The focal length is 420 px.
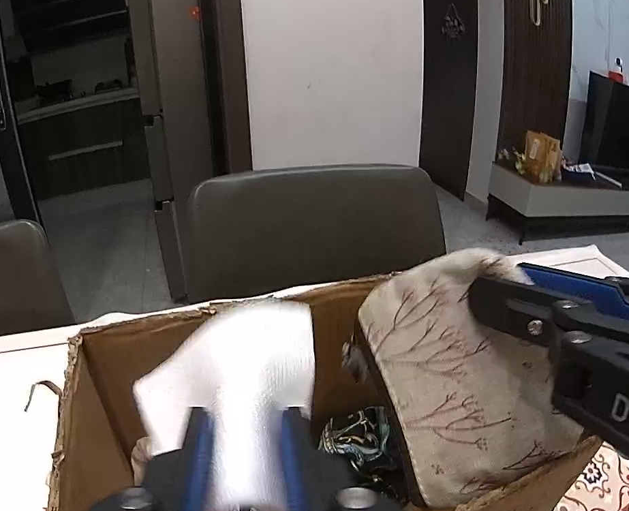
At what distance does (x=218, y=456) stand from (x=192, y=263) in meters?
0.46

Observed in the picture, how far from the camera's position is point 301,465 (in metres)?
0.08

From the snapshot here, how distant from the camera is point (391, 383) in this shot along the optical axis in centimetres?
16.4

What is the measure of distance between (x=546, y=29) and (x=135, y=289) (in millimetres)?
2874

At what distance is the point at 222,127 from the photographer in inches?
48.33

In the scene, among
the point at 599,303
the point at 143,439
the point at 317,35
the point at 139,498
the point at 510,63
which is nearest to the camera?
the point at 139,498

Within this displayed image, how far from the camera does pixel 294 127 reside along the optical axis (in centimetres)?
125.0

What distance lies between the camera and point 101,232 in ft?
7.78

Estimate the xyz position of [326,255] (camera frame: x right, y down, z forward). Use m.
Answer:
(0.016, -0.001, 0.572)

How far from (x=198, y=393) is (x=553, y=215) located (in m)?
2.65

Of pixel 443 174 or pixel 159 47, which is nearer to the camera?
pixel 159 47

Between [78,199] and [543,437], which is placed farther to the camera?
[78,199]

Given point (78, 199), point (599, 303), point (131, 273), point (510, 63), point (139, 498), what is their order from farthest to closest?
point (78, 199) > point (510, 63) > point (131, 273) > point (599, 303) > point (139, 498)

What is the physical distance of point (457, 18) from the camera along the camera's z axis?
99.41 inches

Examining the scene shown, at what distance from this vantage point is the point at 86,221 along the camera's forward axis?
8.354 feet

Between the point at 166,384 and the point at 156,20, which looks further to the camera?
the point at 156,20

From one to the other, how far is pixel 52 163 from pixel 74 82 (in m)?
0.70

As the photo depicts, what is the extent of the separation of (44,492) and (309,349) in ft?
0.90

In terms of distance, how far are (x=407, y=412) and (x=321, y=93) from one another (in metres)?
1.21

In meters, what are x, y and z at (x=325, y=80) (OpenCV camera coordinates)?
(0.049, -0.537, 1.208)

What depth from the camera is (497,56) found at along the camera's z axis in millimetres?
2250

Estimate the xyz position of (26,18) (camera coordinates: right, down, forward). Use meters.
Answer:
(-2.036, -1.935, 2.261)

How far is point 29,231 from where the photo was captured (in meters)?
0.43
